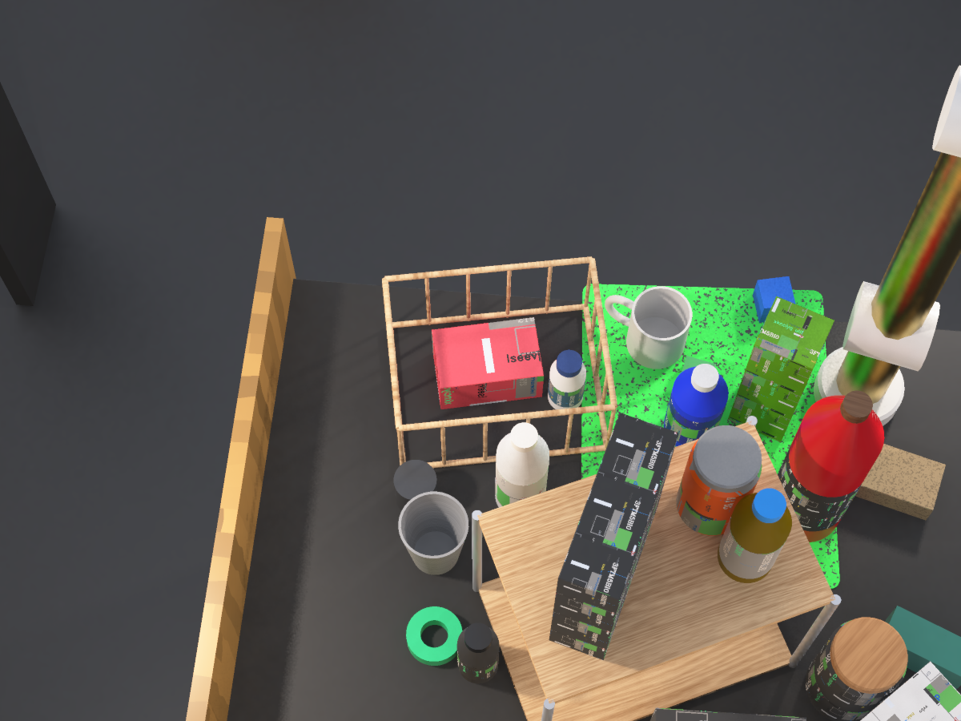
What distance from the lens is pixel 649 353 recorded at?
79.73 inches

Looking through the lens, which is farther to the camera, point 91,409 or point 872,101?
point 872,101

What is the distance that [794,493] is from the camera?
1.86m

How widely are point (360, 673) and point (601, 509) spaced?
523 millimetres

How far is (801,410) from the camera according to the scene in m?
2.04

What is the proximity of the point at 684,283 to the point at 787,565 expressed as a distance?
1511mm

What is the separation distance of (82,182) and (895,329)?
6.264 feet

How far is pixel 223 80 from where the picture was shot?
3348mm

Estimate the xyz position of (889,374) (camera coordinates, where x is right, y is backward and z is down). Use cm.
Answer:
(47.1, -192.6, 1.6)

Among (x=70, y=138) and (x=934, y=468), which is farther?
(x=70, y=138)

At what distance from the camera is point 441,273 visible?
1965mm

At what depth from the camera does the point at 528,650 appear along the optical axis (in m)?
1.66

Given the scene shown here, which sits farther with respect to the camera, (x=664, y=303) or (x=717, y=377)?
(x=664, y=303)

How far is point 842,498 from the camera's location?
1.84m

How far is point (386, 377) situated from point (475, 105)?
137.7 cm

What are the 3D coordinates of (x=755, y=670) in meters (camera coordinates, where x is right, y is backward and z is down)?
(0.312, -1.894, 0.351)

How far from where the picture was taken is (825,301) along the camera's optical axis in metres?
3.14
